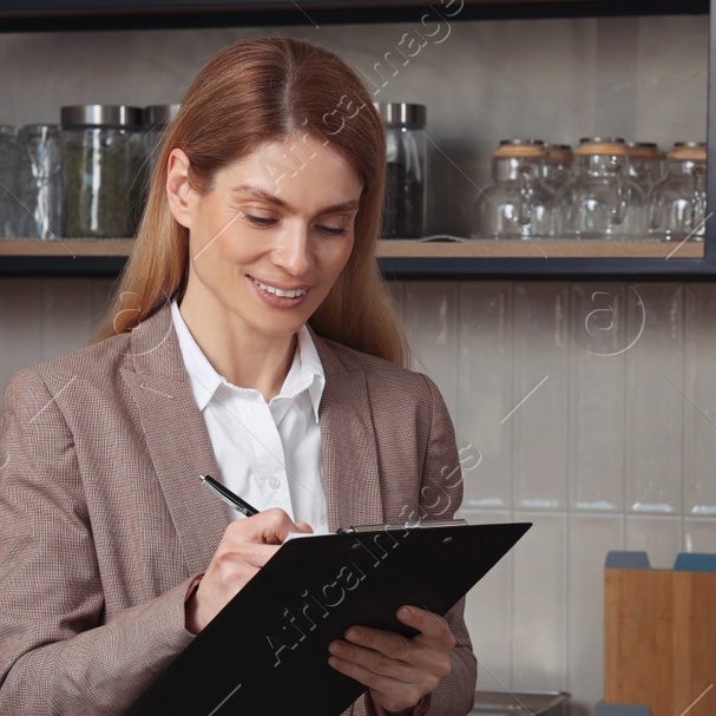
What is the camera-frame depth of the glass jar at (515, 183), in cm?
248.2
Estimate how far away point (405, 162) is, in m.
2.535
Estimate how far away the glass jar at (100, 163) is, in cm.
258.2
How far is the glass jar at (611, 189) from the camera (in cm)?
244.1
